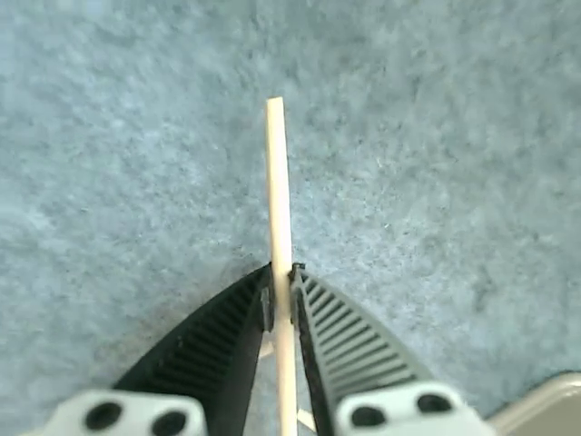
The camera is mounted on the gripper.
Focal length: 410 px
Depth check: which is nearer the camera, pixel <398, 243> or pixel <154, 97>? Reply in plain English. Should be pixel <154, 97>.
Which is at less depth: pixel <386, 291> or pixel <3, 177>? Reply in plain English. Pixel <3, 177>, it seems.
Along the viewing direction, how far away is pixel <159, 324>? Roughly is fine. Reply in plain English. Pixel <159, 324> sits about 14 centimeters away.
Estimate the camera's range to pixel <551, 120>. Roughly is fine. Reply in plain English. 12 centimeters.
